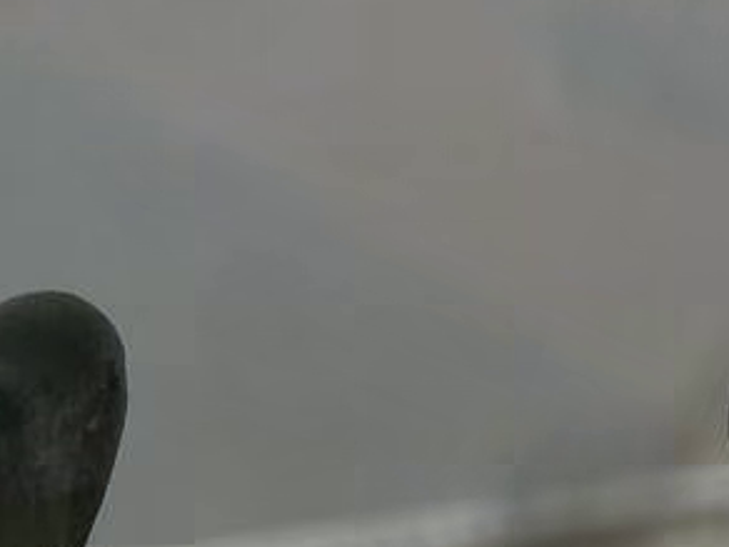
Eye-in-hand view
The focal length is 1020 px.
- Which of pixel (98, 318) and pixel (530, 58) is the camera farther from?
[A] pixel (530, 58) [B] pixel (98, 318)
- A
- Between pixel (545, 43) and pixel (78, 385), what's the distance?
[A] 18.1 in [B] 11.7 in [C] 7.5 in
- B
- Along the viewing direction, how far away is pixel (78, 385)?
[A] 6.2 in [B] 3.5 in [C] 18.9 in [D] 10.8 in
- B
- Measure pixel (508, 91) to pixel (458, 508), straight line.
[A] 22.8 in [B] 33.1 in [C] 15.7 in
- C
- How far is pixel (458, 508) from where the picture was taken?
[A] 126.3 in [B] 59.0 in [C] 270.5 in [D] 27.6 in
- D
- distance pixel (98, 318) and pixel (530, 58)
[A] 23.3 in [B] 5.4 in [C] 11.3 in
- C
